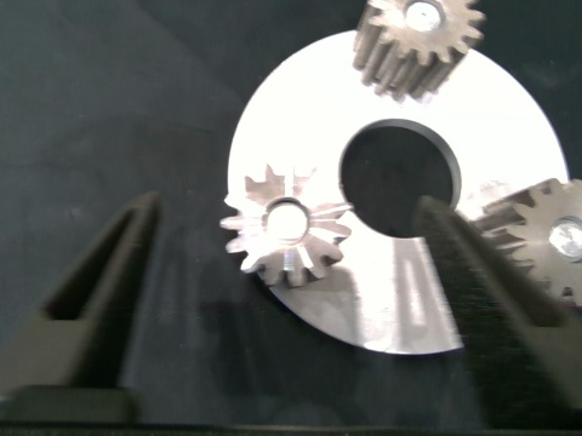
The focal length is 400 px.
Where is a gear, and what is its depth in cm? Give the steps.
Position in the image: (418, 35)
Opposite edges: (355, 50), (468, 50)
Apparent size = 468 − 355 = 113 px
Real size ≈ 4.3 cm
Distance from the camera = focal length × real size ÷ apparent size = 400 × 4.3 ÷ 113 = 15.2 cm
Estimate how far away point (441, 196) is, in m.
0.17
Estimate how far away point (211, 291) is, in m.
0.16
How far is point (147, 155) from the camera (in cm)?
17.1
